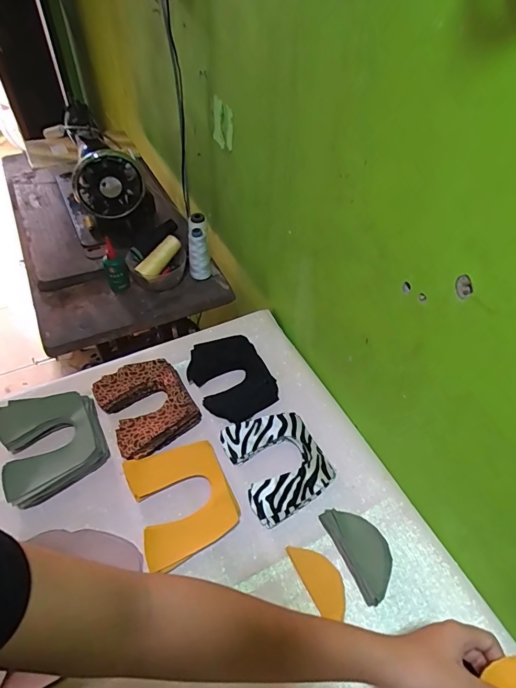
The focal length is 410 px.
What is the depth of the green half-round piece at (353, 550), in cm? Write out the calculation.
Edges: (326, 510), (379, 604)
Actual span ≈ 13.9 cm
Apparent span = √((379 - 326)² + (604 - 510)²) = 108 px
Depth = focal length × actual span / apparent span = 410 × 13.9 / 108 = 52.8 cm
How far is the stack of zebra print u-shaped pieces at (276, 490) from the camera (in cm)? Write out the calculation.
Edges: (230, 424), (290, 517)
Actual span ≈ 16.4 cm
Apparent span = √((290 - 230)² + (517 - 424)²) = 111 px
Depth = focal length × actual span / apparent span = 410 × 16.4 / 111 = 60.6 cm
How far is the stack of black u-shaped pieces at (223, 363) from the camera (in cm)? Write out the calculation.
Edges: (203, 342), (250, 418)
Actual span ≈ 15.4 cm
Apparent span = √((250 - 203)² + (418 - 342)²) = 89 px
Depth = focal length × actual span / apparent span = 410 × 15.4 / 89 = 70.9 cm
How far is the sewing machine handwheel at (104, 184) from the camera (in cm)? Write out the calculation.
Edges: (72, 184), (143, 184)
Actual span ≈ 14.4 cm
Apparent span = 143 - 72 = 71 px
Depth = focal length × actual span / apparent span = 410 × 14.4 / 71 = 83.2 cm
